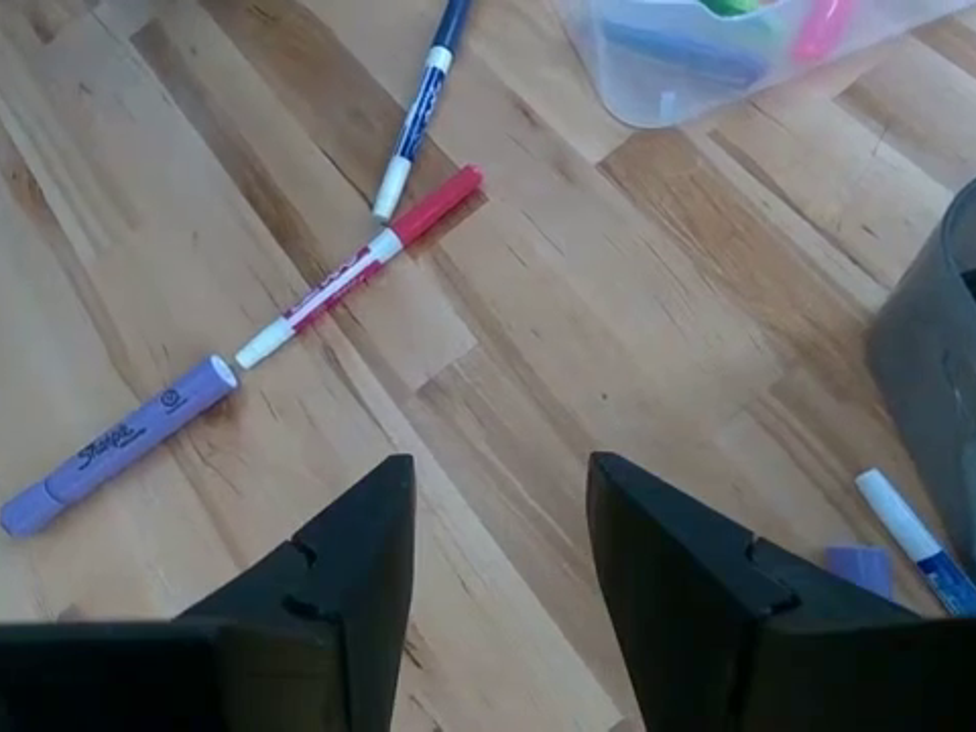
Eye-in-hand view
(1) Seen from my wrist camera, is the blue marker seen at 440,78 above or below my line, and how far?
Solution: 74 mm up
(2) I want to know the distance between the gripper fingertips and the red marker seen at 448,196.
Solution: about 206 mm
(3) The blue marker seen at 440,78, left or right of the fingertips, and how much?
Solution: 12 mm left
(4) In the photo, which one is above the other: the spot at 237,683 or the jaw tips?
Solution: the jaw tips
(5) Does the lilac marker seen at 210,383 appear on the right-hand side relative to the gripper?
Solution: no
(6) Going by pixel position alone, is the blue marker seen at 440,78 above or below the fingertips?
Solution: above
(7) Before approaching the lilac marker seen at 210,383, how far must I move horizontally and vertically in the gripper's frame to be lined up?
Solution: 112 mm left, 51 mm down
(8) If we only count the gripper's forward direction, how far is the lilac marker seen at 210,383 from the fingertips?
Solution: about 168 mm
